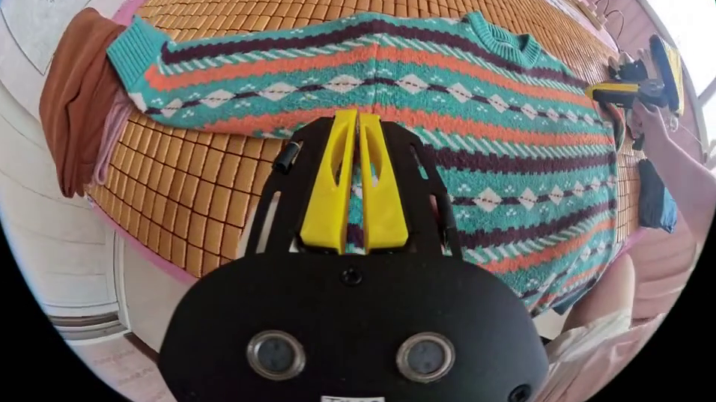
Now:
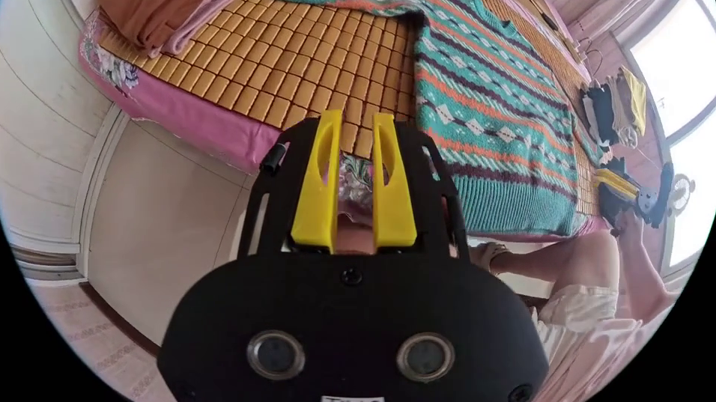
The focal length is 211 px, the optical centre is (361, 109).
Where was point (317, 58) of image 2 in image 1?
[215, 184]
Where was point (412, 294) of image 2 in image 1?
on the gripper
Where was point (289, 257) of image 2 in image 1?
on the gripper
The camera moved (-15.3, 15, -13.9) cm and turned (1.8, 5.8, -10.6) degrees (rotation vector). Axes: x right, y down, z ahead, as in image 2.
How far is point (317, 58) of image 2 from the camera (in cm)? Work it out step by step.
Match in image 1: (215, 184)
Lens distortion: too large to triangulate
Estimated depth ≈ 34.1 cm
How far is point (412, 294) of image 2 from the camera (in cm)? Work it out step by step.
Match in image 1: it moves with the camera, so can't triangulate
Estimated depth ≈ 4.1 cm
